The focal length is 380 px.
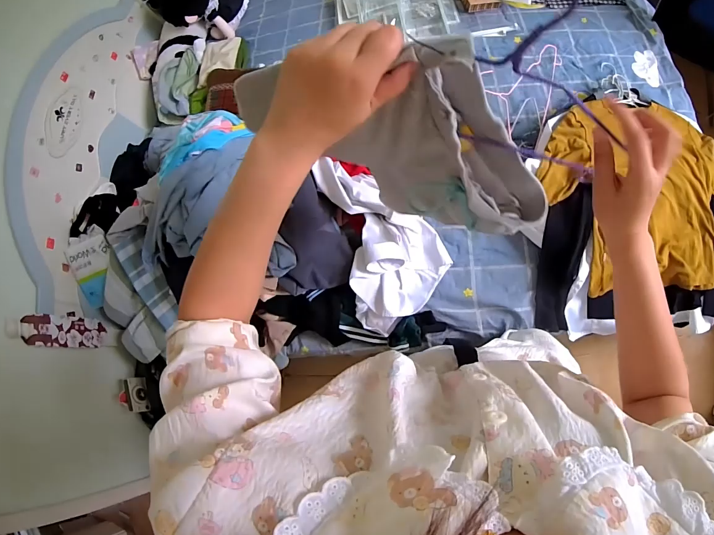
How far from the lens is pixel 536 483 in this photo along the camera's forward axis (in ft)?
0.64

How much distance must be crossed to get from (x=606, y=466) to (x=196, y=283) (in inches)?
14.26

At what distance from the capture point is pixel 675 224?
72.4 centimetres

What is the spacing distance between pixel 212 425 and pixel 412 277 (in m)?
0.78

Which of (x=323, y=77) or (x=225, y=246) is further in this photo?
(x=225, y=246)

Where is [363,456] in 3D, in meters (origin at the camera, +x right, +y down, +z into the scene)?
(-0.001, 0.140, 0.259)

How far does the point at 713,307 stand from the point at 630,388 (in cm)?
74.5

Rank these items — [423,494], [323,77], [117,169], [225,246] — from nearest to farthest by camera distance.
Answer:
1. [423,494]
2. [323,77]
3. [225,246]
4. [117,169]

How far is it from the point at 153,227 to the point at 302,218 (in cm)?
44.2

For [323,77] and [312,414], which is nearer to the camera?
[323,77]

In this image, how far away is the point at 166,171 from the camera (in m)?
0.94

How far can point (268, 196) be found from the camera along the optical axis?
0.998 feet

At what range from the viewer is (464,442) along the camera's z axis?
266mm

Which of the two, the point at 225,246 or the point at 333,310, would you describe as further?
the point at 333,310

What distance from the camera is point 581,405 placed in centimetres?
30.0

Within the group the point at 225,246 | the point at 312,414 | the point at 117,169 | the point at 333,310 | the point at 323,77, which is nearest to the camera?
the point at 323,77

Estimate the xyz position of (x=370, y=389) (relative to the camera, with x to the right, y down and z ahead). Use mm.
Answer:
(9, 113, 341)

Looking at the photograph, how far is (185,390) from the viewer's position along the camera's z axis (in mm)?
286

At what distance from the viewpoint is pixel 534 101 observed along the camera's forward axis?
0.93 m

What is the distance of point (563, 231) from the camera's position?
796 millimetres

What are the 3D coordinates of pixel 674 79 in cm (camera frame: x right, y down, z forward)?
(98.6, -61.4, 78.4)

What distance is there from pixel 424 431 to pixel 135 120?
167.2 centimetres

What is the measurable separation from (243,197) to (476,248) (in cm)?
75.9
